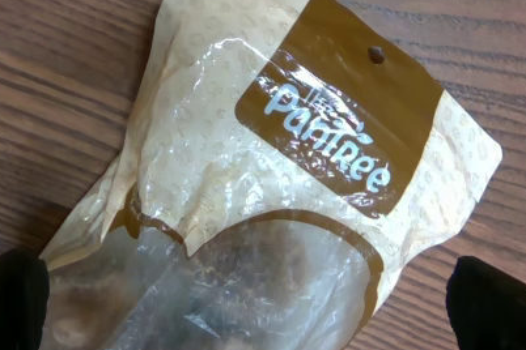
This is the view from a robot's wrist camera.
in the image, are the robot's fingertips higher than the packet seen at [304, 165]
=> No.
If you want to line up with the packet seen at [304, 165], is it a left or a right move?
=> Should be right.
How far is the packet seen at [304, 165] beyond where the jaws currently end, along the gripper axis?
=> 6.0 centimetres or so.
